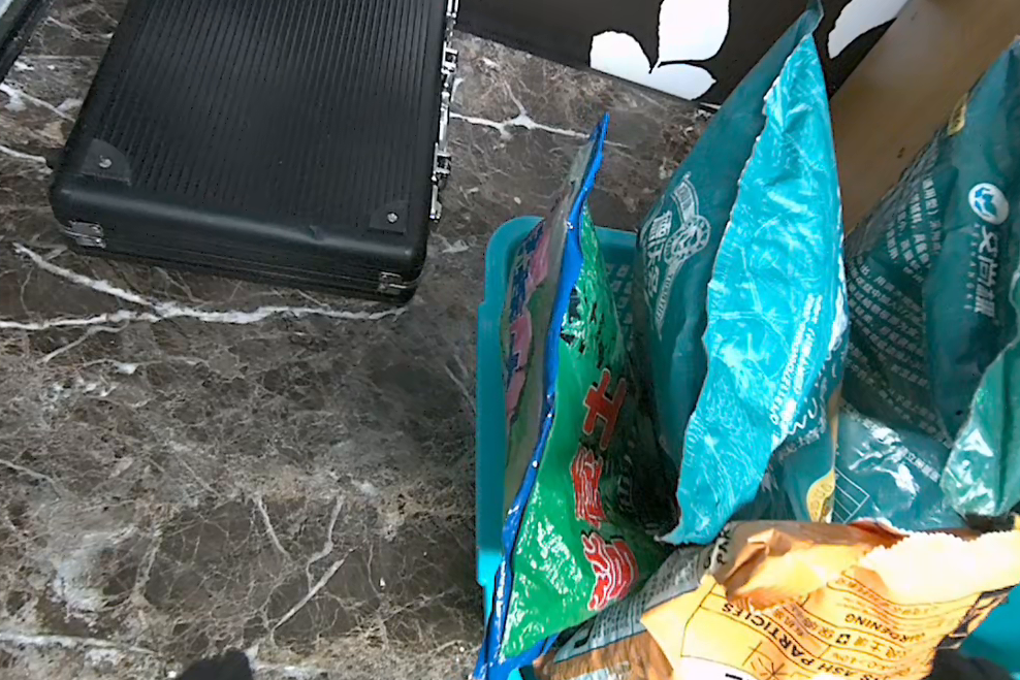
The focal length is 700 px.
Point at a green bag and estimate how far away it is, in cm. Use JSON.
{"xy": [966, 419], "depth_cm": 25.8}
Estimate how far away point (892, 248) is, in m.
0.34
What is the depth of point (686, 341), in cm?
25.2
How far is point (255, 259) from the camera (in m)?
0.42
